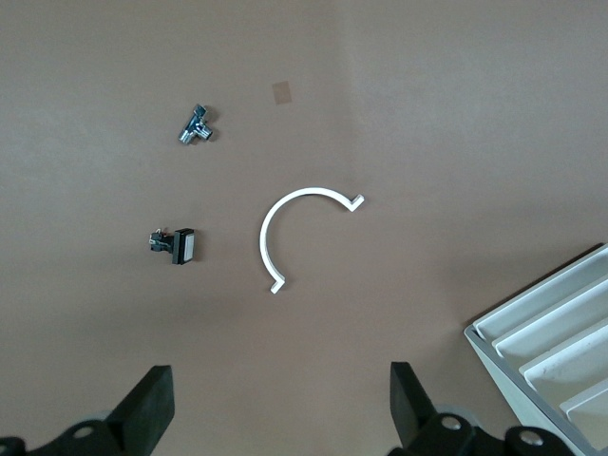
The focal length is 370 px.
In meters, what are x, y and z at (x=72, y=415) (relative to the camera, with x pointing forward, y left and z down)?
(0.609, 0.391, 0.306)

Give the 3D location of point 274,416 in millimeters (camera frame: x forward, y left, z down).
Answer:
(616, 55, 310)

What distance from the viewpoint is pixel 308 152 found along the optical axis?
1.784ft

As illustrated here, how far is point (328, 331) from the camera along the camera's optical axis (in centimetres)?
59.2

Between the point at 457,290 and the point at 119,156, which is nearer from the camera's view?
the point at 119,156

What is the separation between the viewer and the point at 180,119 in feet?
1.748

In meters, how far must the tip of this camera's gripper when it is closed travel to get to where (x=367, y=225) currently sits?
0.419

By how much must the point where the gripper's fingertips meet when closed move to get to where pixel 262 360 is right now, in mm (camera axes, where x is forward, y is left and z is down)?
(434, 62, 147)

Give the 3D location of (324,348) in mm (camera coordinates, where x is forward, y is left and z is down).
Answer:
(597, -28, 188)

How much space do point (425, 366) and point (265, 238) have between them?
0.337 metres

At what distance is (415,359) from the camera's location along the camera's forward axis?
603 mm

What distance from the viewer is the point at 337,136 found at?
54.0 cm

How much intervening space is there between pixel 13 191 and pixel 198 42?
1.159 feet

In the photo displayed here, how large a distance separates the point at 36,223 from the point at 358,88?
1.717ft

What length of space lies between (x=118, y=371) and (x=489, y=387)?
61.7cm

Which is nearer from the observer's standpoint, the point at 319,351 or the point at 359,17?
the point at 359,17

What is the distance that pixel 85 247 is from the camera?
22.13 inches

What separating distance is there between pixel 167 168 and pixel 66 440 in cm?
49.0

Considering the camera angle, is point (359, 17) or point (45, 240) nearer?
point (359, 17)

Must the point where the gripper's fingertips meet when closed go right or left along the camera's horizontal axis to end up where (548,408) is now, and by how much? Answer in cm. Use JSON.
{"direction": "right", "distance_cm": 27.4}

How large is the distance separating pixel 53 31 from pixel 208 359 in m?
0.531

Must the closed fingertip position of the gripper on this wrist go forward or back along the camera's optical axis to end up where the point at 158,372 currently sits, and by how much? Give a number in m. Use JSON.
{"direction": "back", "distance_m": 0.024}

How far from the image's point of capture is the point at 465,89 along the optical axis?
532 millimetres

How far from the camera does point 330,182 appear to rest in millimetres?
552

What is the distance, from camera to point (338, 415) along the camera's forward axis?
0.618m
